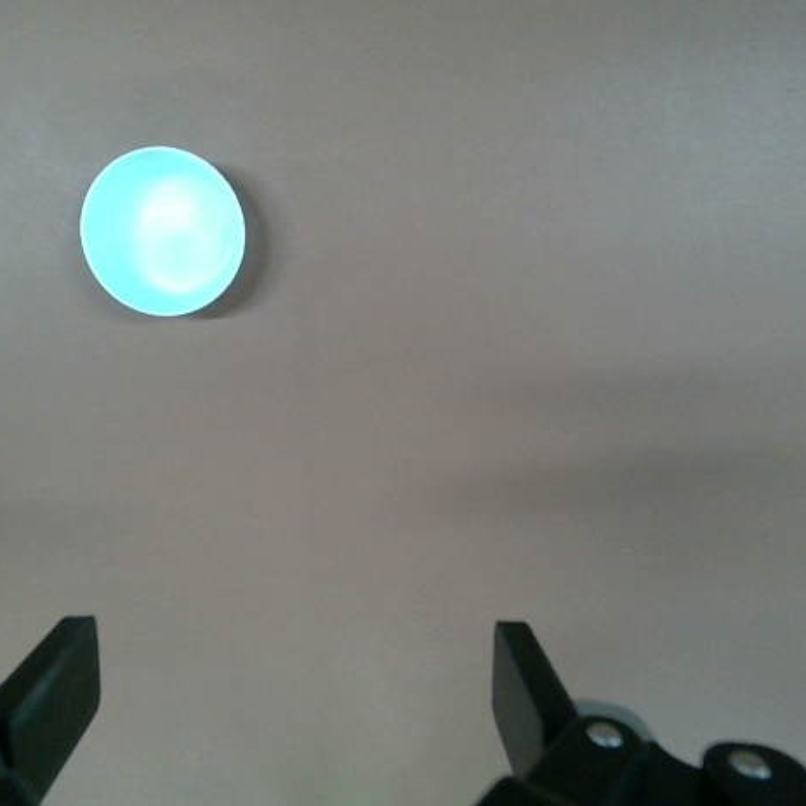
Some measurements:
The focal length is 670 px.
Operator: For this image, determine the depth of the light blue bowl. Measure in cm. Return JSON.
Robot: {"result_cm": 52}
Operator: Let's figure out how wide the light blue bowl is. Measure in cm. Return JSON.
Robot: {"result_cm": 12}
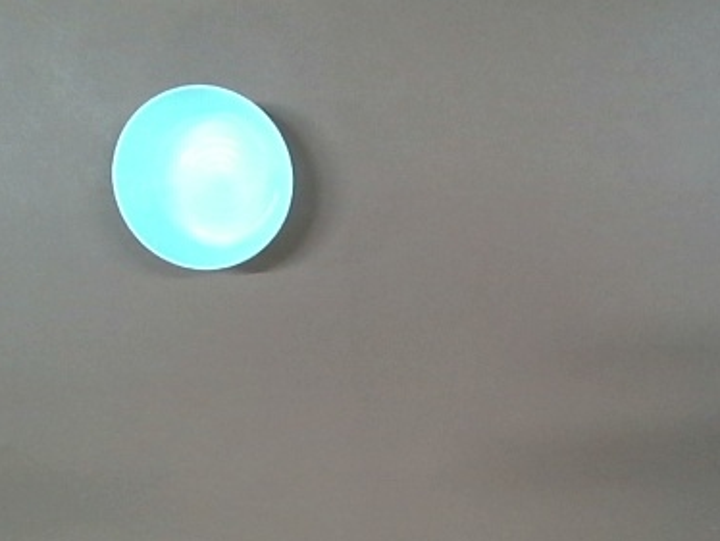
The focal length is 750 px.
Operator: For this image, determine the depth of the light blue bowl. Measure in cm. Return JSON.
Robot: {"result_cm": 53}
